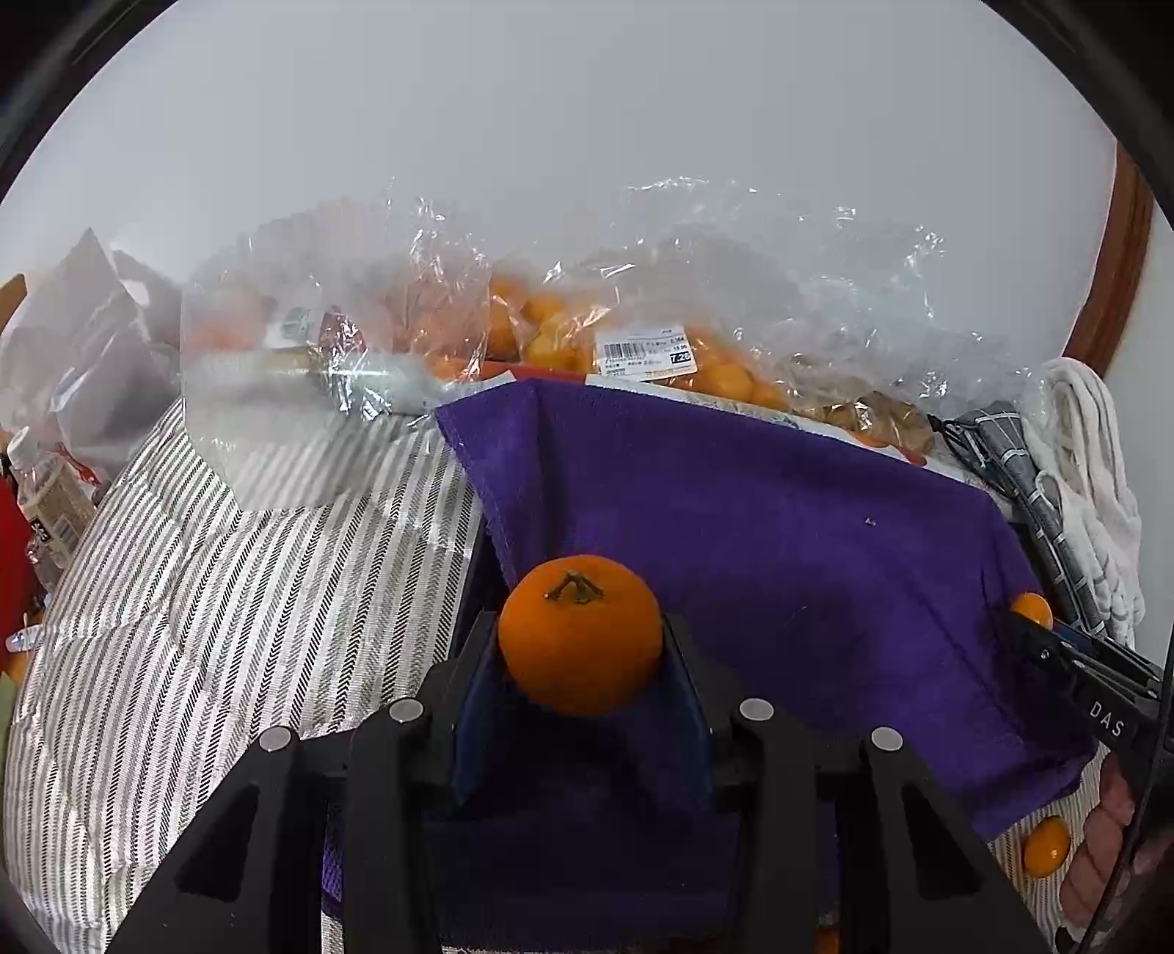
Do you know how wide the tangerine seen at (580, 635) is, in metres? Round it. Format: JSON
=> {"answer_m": 0.04}
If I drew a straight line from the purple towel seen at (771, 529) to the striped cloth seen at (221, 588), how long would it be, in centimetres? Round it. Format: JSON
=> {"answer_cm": 25}
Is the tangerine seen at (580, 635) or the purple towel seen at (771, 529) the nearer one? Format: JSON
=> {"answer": "tangerine"}
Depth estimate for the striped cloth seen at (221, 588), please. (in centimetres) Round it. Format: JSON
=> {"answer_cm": 14}
